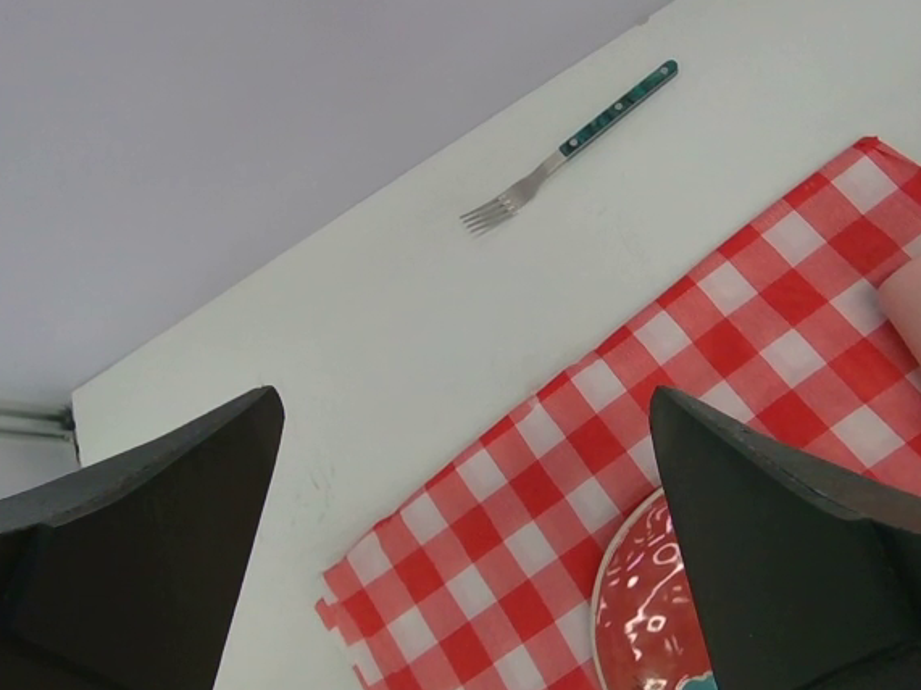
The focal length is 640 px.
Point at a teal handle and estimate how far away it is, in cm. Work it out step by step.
Pixel: (654, 83)
Opposite edges: (562, 154), (676, 65)
Size in pixels = sqrt((676 - 562)^2 + (154 - 65)^2) = 145 px
Real size: about 11.6 cm
Distance = focal length * real size / size in pixels = 640 * 11.6 / 145 = 51.2 cm
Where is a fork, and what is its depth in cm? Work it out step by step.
Pixel: (483, 220)
Opposite edges: (468, 230), (677, 73)
Size in pixels = sqrt((677 - 468)^2 + (230 - 73)^2) = 261 px
Real size: about 21.5 cm
Distance = focal length * real size / size in pixels = 640 * 21.5 / 261 = 52.7 cm
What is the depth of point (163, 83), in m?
0.42
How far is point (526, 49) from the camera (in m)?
0.52
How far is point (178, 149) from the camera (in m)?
0.47
